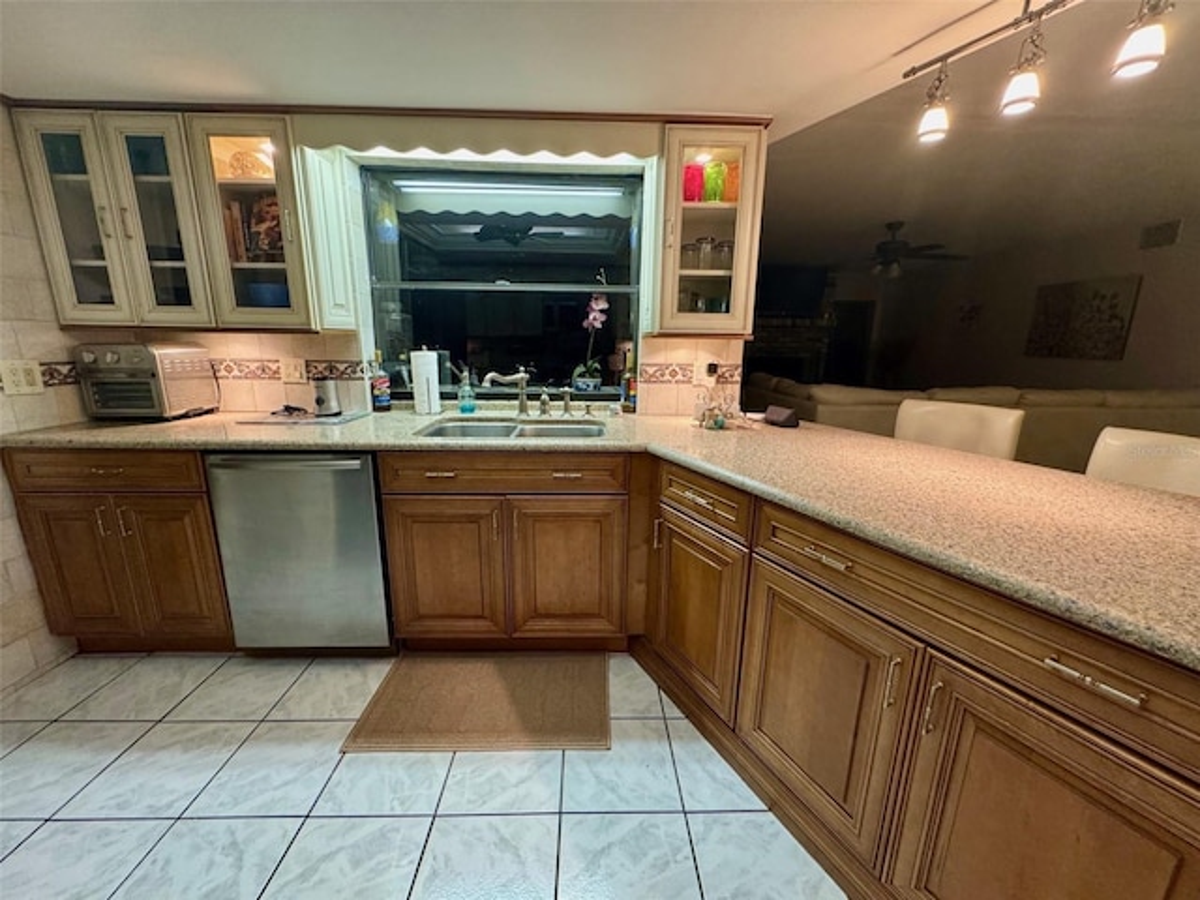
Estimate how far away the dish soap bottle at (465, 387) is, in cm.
243.6
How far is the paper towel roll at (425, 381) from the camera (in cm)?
235.5
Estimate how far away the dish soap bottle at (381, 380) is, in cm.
239.6
